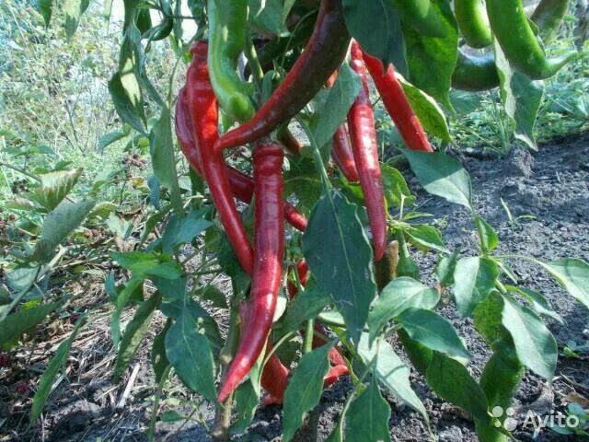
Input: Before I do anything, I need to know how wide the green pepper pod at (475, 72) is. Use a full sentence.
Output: The breadth of the green pepper pod at (475, 72) is about 0.027m.
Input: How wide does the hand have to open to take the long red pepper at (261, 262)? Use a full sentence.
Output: The long red pepper at (261, 262) is roughly 0.023m across.
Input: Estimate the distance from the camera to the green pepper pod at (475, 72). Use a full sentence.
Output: The camera is separated from the green pepper pod at (475, 72) by 0.606m.
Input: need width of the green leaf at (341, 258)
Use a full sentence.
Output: The width of the green leaf at (341, 258) is 0.047m.
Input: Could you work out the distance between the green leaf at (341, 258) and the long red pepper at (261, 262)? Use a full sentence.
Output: As the crow flies, the green leaf at (341, 258) to the long red pepper at (261, 262) is 0.098m.
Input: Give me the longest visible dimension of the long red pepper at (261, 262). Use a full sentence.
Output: Along its longest axis, the long red pepper at (261, 262) measures 0.218m.
